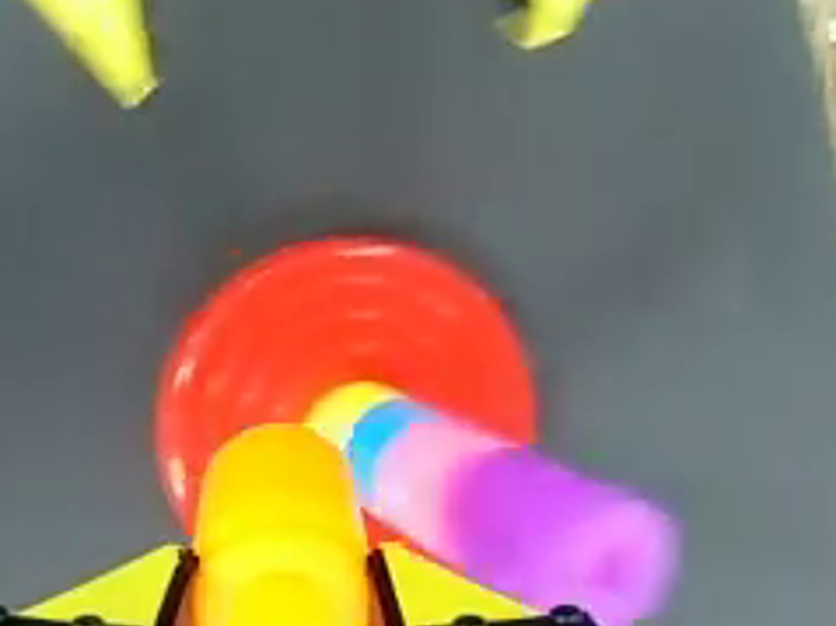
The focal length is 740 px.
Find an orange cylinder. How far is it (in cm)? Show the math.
Pixel: (278, 526)
Endpoints: (197, 556), (365, 556)
Span in the image = 365 − 197 = 168 px
Physical span ≈ 2.4 cm
Depth = focal length × physical span / span in the image = 740 × 2.4 / 168 = 10.6 cm
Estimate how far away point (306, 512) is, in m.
0.106
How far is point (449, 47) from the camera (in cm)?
35.5
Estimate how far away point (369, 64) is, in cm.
34.7
